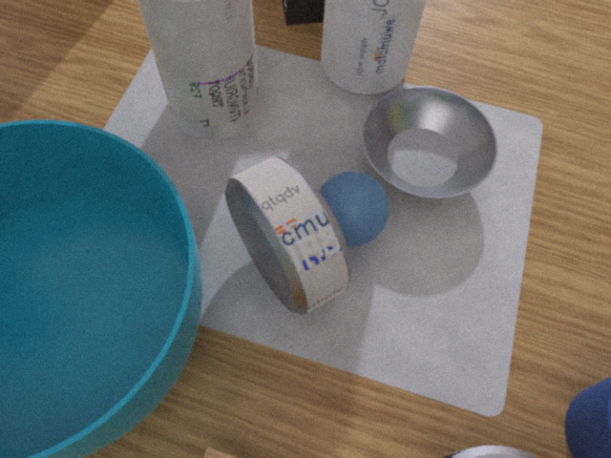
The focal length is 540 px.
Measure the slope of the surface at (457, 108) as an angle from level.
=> 51°.
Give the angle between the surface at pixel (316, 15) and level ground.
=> 90°.
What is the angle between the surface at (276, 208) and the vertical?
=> 86°.
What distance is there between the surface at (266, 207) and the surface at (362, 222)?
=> 7cm.
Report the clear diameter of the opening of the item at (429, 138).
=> 9cm.
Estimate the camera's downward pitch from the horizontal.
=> 64°.
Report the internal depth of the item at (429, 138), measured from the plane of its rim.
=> 2cm.
